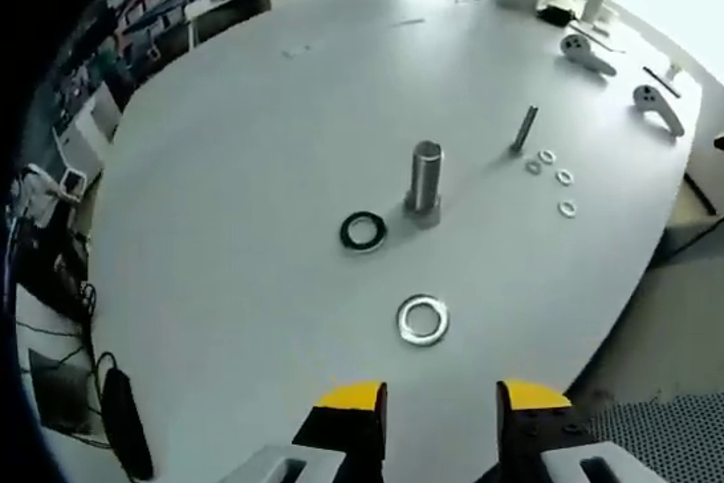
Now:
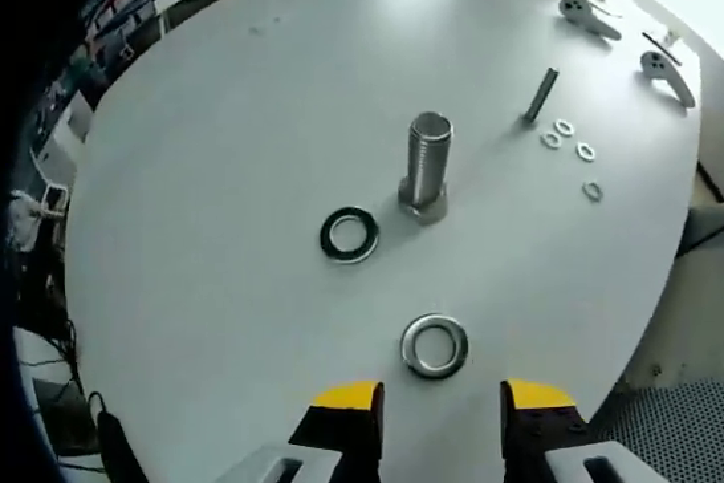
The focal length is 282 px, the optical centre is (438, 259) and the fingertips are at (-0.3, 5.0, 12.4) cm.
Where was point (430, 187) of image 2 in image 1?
[426, 198]
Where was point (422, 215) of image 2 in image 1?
[421, 220]
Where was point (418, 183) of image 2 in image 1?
[419, 195]
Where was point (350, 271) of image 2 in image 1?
[363, 260]
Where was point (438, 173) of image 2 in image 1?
[432, 187]
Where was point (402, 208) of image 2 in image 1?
[407, 214]
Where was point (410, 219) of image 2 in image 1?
[412, 223]
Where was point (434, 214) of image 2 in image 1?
[430, 220]
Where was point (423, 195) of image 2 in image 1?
[422, 204]
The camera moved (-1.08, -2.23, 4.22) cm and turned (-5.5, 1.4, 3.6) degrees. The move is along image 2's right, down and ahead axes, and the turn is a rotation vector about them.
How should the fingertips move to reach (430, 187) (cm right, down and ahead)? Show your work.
Match in image 1: (426, 198)
Lens distortion: small
With the camera's turn undone = (426, 198) rotated by (5.5, -1.4, -3.6) degrees = (414, 170)
Parallax in y = 170 − 187 = -17 px
Pixels from centre = 170 − 259 = -89 px
Depth = (focal length × move down − pixels from centre × move ahead) / parallax = (282 × (-2.23) − (-89) × 4.22) / (-17) = (-628.86 − (-375.58)) / (-17) = -253.28 / (-17) = 14.9 cm
Right of the camera = (x − centre x) × depth / focal length = (430 − 438) × 14.9 / 282 = -0.4 cm
Down from the camera = (y − centre y) × depth / focal length = (187 − 259) × 14.9 / 282 = -3.8 cm
From the fingertips = (right, down, depth) − fingertips = (-0.4, -3.8, 14.9) − (-0.3, 5.0, 12.4) = (-0.1, -8.8, 2.5) cm
Between the fingers? no
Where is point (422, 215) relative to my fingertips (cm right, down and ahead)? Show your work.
Match in image 1: (421, 220)
Lens distortion: small
With the camera's turn undone = (421, 220) rotated by (5.5, -1.4, -3.6) degrees = (410, 193)
Parallax in y = 193 − 215 = -22 px
Pixels from centre = 193 − 259 = -66 px
Depth = (focal length × move down − pixels from centre × move ahead) / parallax = (282 × (-2.23) − (-66) × 4.22) / (-22) = (-628.86 − (-278.52)) / (-22) = -350.34 / (-22) = 15.9 cm
Right of the camera = (x − centre x) × depth / focal length = (422 − 438) × 15.9 / 282 = -0.9 cm
Down from the camera = (y − centre y) × depth / focal length = (215 − 259) × 15.9 / 282 = -2.5 cm
From the fingertips = (right, down, depth) − fingertips = (-0.9, -2.5, 15.9) − (-0.3, 5.0, 12.4) = (-0.6, -7.5, 3.5) cm
Between the fingers? no
